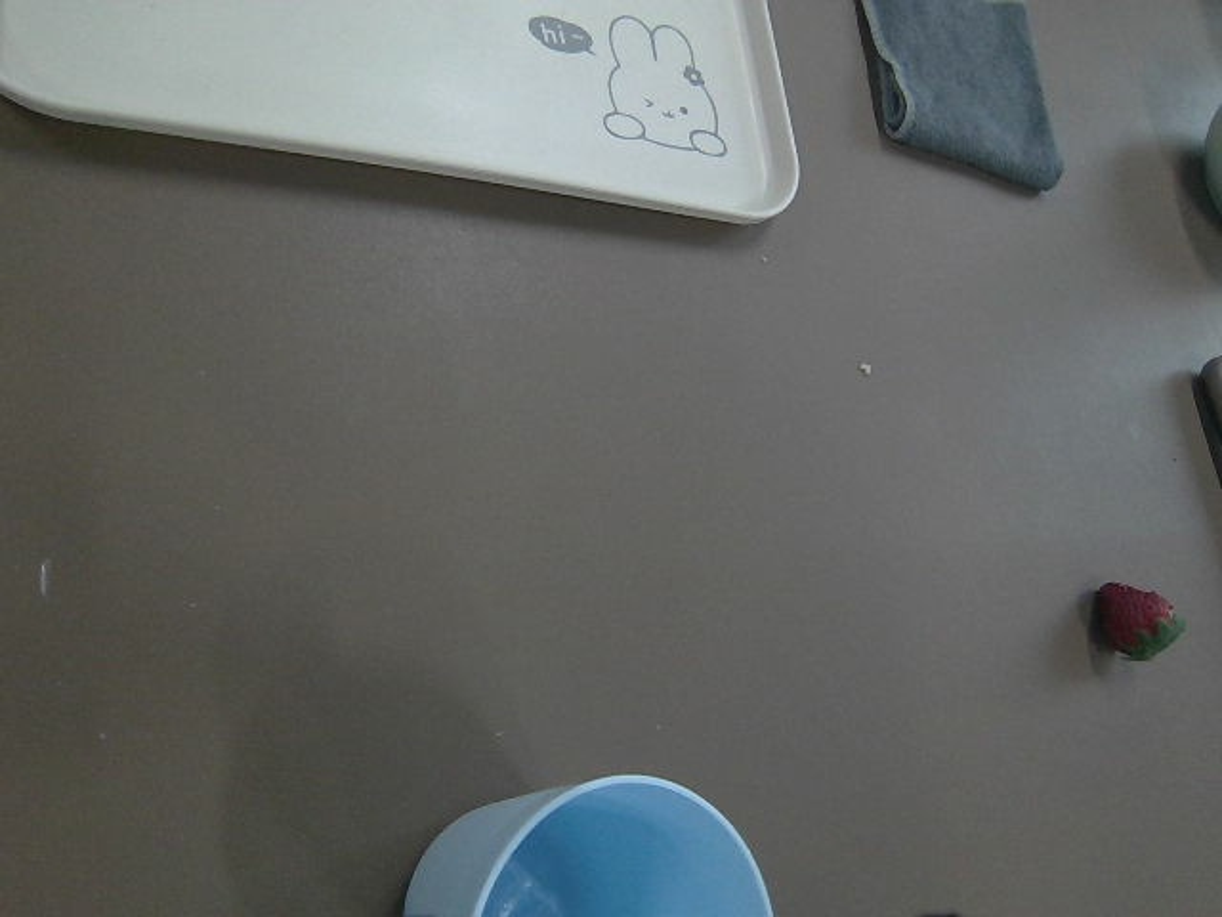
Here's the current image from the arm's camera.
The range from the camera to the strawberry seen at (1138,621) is 40 centimetres.
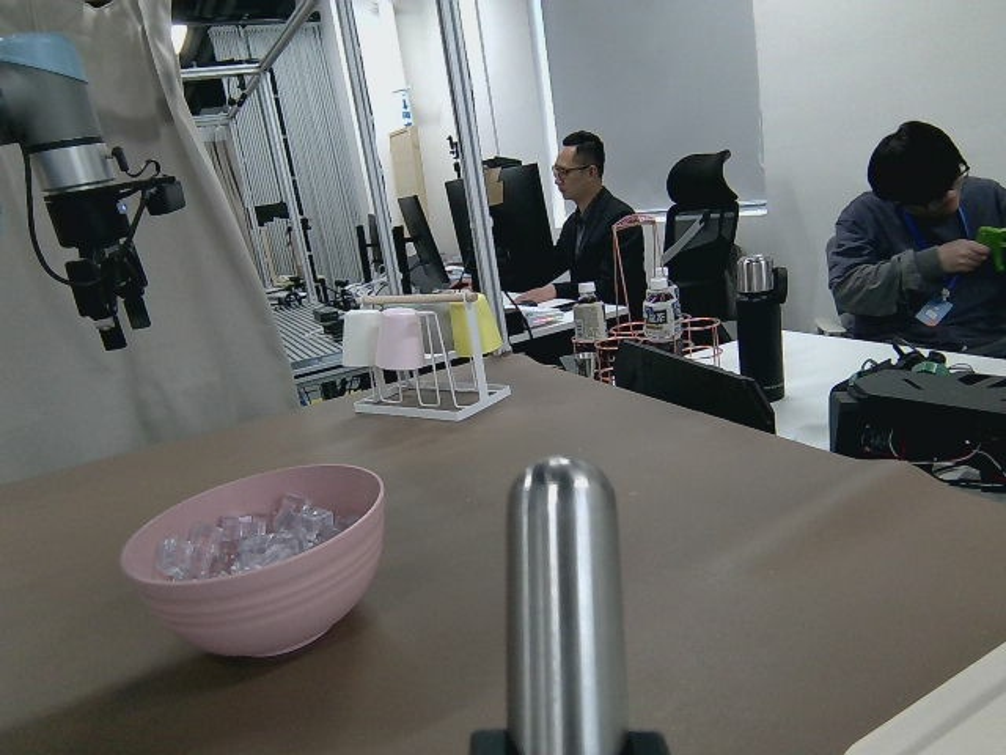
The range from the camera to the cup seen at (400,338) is 109 centimetres.
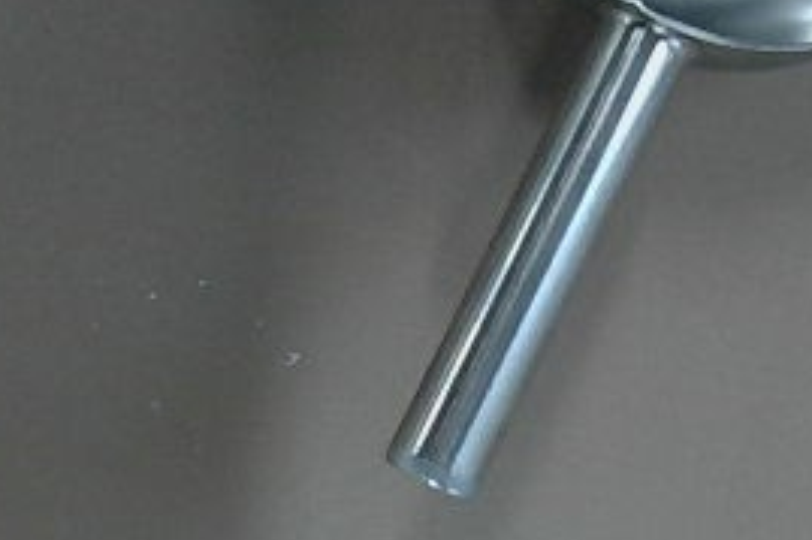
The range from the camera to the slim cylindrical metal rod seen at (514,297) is 26 centimetres.
